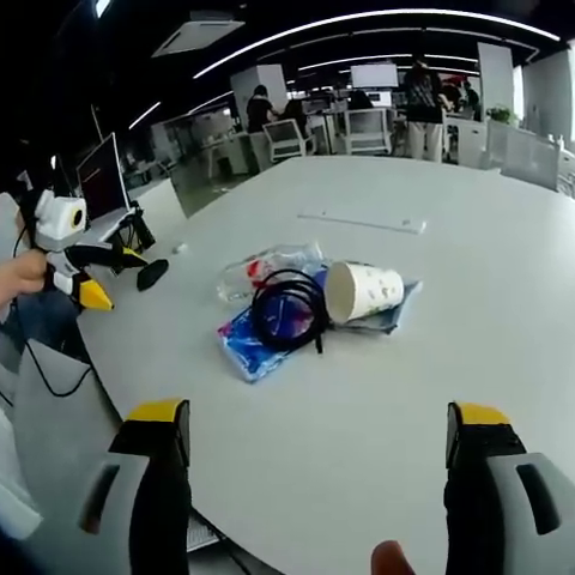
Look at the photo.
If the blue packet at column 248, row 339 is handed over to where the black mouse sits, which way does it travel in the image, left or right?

left

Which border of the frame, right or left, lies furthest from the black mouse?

right

